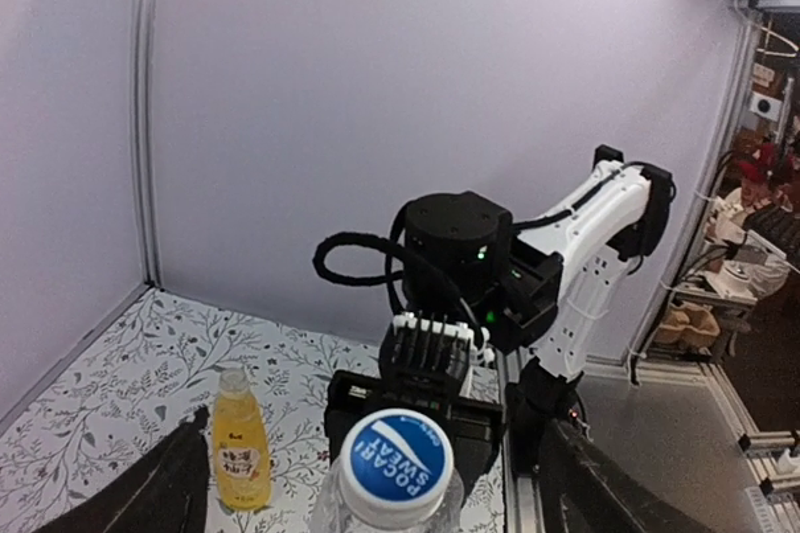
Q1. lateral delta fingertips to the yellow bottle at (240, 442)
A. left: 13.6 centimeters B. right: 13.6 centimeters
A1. A. left: 13.6 centimeters

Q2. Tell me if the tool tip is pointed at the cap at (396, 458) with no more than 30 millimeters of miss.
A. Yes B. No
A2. A. Yes

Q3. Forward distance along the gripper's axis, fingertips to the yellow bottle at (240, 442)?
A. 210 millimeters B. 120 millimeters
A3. A. 210 millimeters

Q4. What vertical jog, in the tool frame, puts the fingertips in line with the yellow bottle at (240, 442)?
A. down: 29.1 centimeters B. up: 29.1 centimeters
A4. A. down: 29.1 centimeters

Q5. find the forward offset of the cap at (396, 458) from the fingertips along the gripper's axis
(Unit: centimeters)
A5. 0.6 centimeters

